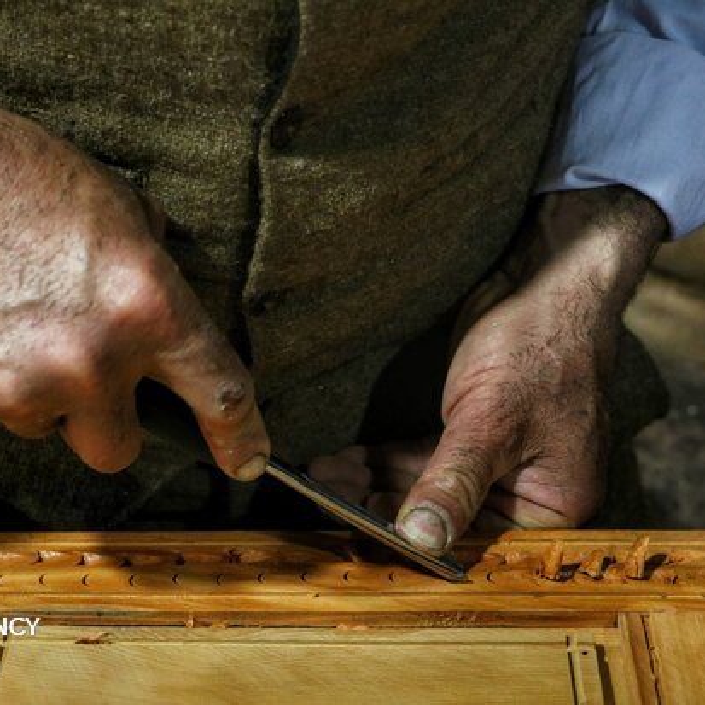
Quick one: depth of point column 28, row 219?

0.666m

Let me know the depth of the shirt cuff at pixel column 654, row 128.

0.868m

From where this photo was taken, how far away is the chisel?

0.719m

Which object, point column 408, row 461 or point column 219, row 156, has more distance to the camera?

point column 408, row 461

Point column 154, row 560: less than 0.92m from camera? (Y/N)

Y

